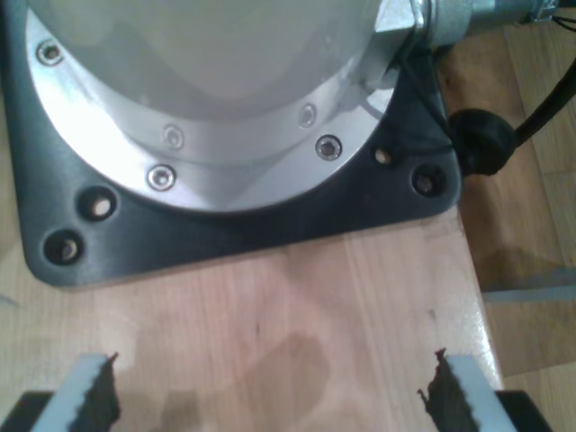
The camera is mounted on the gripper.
Comparing how far the spot at pixel column 524, row 269 and the pale wooden tabletop located at column 298, row 315 are from the camera, the farther is the spot at pixel column 524, row 269.
The spot at pixel column 114, row 238 appears at a camera distance of 176 mm.
Relative to the camera, the black base plate located at column 224, row 226 sits at a depth of 180 mm.
For the spot at pixel column 498, row 108 versus the spot at pixel column 19, row 15, closer to the camera is the spot at pixel column 19, row 15.
The vector from the pale wooden tabletop located at column 298, row 315 to the black base plate located at column 224, row 226 has a length of 38 mm.
The spot at pixel column 418, row 114 lies at a distance from the spot at pixel column 114, row 238 of about 111 mm.
From the lens, the spot at pixel column 418, row 114 is about 191 mm away.
